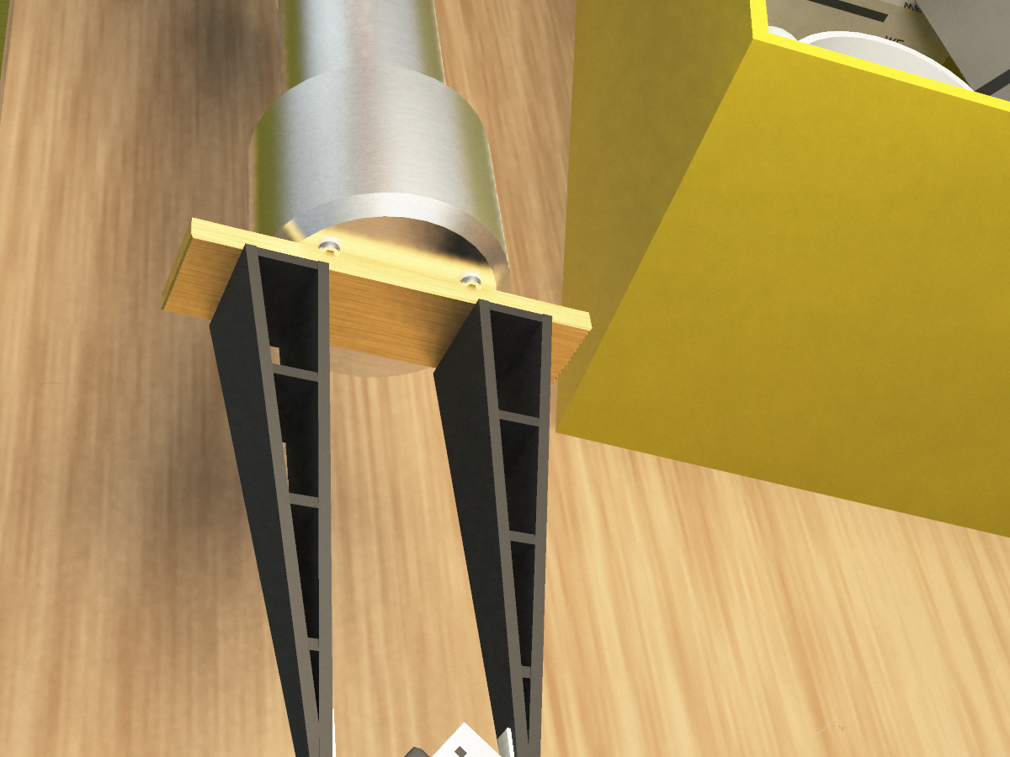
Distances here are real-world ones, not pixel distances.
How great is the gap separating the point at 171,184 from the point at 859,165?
249mm

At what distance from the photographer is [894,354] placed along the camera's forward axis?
46.8 cm

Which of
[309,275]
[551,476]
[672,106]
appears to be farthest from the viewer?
[551,476]

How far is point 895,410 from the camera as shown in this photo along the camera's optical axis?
1.600 ft

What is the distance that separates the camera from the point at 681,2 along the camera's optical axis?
472 mm

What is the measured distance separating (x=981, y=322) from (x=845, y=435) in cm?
6.5

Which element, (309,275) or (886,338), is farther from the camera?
(886,338)

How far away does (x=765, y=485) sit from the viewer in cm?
51.9

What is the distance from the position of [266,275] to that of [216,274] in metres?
0.01

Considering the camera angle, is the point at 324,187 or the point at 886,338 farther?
the point at 886,338

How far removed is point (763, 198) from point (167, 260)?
0.21 metres

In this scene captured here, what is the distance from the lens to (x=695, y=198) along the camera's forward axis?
425 millimetres

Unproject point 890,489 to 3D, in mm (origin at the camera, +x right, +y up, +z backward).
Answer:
(135, -39, -519)

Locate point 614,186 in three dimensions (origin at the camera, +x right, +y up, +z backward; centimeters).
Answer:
(3.8, 6.6, -50.5)

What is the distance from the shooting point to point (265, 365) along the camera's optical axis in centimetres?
29.5

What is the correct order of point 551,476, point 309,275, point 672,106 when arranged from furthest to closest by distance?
1. point 551,476
2. point 672,106
3. point 309,275

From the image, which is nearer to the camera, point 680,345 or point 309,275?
point 309,275

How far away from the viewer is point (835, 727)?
0.46 metres

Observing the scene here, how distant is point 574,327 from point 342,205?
62 mm

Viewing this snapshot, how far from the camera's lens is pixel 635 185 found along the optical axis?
0.47 m

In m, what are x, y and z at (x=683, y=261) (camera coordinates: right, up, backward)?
(0.054, 0.035, -0.443)

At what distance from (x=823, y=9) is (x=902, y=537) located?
0.774 feet

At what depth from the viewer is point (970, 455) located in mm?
503
